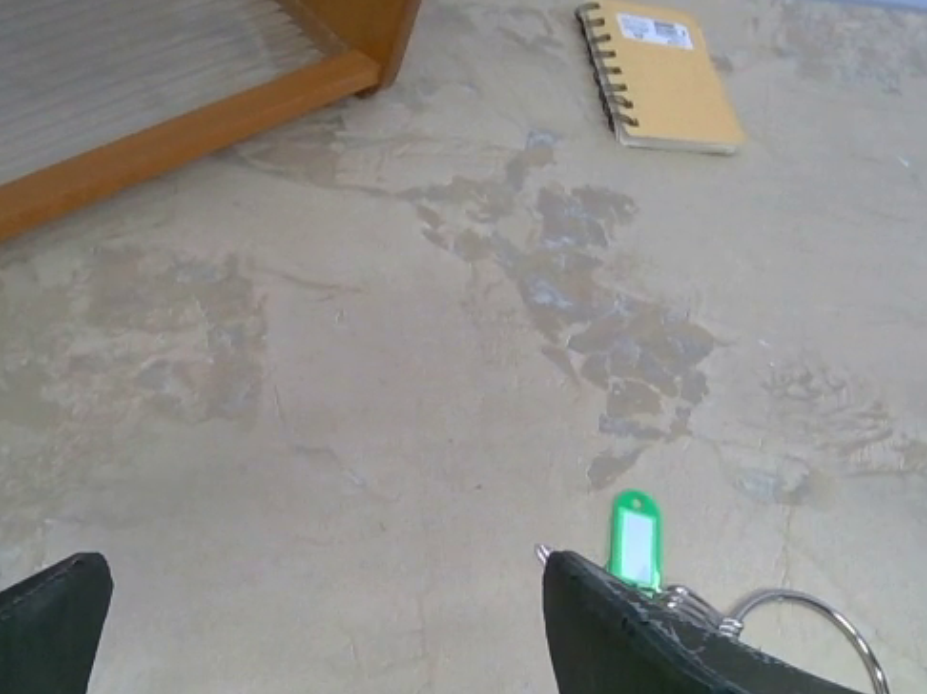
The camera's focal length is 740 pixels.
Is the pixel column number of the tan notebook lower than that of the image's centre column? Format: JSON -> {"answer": "no"}
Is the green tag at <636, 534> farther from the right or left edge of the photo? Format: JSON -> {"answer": "left"}
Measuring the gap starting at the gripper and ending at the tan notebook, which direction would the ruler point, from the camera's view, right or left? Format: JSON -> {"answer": "right"}
